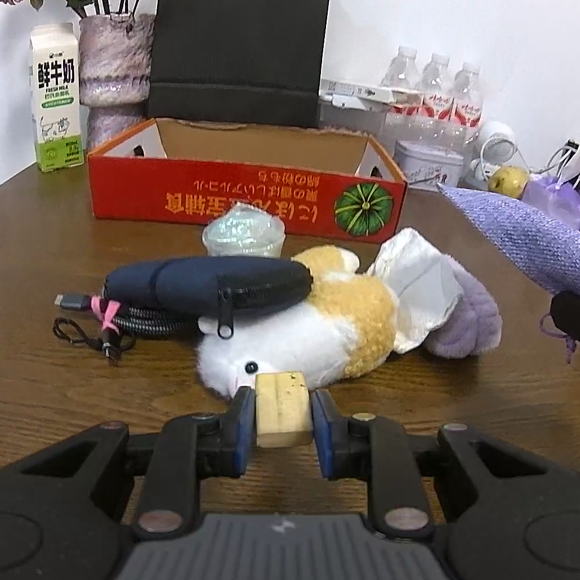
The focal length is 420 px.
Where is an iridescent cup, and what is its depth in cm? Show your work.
Location: (245, 237)
Edge pixels: (204, 228), (285, 231)
Apparent size = √((285 − 204)² + (231 − 228)²) = 81 px
Real size ≈ 6.1 cm
Depth = focal length × real size / apparent size = 420 × 6.1 / 81 = 31.6 cm
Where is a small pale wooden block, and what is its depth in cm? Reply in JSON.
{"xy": [281, 407], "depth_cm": 14.3}
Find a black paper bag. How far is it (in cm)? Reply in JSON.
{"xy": [239, 46], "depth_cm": 53.0}
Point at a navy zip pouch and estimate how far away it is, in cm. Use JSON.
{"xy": [208, 285], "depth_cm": 20.1}
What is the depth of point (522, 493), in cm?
6.0
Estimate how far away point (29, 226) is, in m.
0.398
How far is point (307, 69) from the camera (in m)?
0.547
